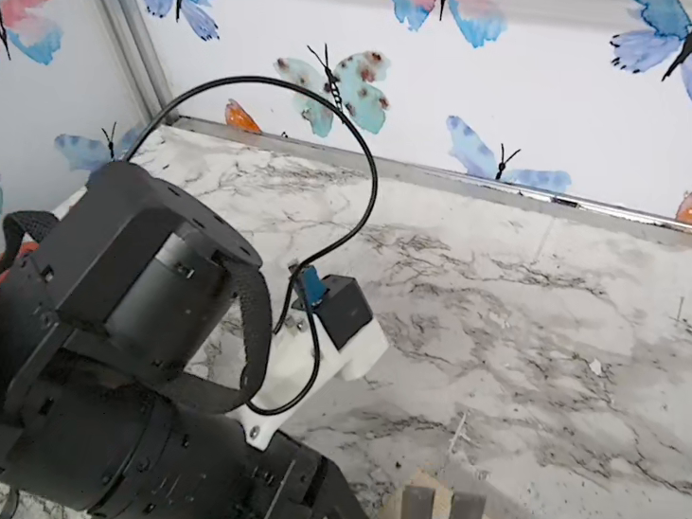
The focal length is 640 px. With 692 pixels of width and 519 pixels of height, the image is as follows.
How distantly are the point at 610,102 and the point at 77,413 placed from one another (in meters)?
0.479

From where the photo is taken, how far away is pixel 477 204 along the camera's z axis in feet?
2.002

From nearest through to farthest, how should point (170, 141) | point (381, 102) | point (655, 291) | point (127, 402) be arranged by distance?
point (127, 402)
point (655, 291)
point (381, 102)
point (170, 141)

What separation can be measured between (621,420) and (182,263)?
0.329 metres

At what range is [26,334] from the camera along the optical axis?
0.733 feet

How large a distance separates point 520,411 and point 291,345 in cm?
20.6

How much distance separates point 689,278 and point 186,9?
59.7 centimetres

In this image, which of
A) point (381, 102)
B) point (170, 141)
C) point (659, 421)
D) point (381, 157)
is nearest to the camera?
point (659, 421)

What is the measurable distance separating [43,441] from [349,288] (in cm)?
15.0

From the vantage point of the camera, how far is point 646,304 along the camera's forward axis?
48.7cm

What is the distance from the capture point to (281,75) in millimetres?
732

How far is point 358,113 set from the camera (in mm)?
704

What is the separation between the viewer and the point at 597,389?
0.447 meters

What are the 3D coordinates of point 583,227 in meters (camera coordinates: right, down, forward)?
(0.220, -0.028, 0.560)

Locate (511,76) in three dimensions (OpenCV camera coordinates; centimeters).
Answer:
(15.9, -16.2, 57.6)

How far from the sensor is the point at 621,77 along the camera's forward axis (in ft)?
1.703

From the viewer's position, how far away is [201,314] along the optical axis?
249mm

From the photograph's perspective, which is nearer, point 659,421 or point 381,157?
point 659,421

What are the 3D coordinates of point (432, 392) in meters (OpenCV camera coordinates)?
(0.067, 0.090, 0.475)

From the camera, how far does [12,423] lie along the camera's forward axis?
21.3 centimetres

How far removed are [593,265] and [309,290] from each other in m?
0.308

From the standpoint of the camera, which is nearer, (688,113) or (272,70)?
(688,113)
